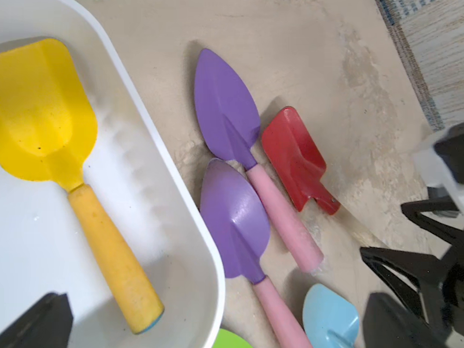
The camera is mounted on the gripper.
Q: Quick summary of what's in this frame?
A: Several colourful toy shovels lie on a pale surface next to a white tray holding a yellow one, with dark gripper fingers at the edges of the view.
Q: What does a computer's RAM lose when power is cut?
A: Ordinary RAM is volatile, so it loses the data stored in it.
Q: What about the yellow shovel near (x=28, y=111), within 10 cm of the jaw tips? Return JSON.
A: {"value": false}
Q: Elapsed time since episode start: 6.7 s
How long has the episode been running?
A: 6.7 s
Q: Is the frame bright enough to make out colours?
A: Yes, evenly lit with clear colours
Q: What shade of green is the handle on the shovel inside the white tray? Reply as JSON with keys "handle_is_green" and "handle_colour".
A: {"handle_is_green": false, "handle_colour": "yellow-orange"}
